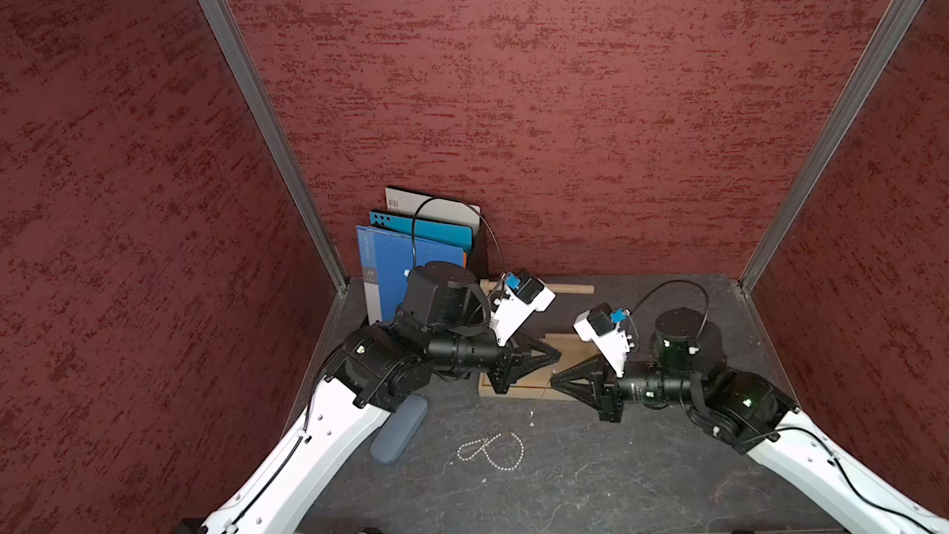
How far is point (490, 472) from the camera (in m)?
0.88
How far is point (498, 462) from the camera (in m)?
0.90
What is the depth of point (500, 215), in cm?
109.6
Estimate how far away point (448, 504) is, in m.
0.84
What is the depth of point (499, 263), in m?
1.24
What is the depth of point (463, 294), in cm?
46.6
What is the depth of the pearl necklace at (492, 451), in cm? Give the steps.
True span: about 14.5 cm
Edge pixels: (458, 451), (526, 451)
Apparent span = 526 - 458 = 68 px
Focal length: about 420 px
Depth = focal length * true span / apparent span = 420 * 14.5 / 68 = 89.6 cm
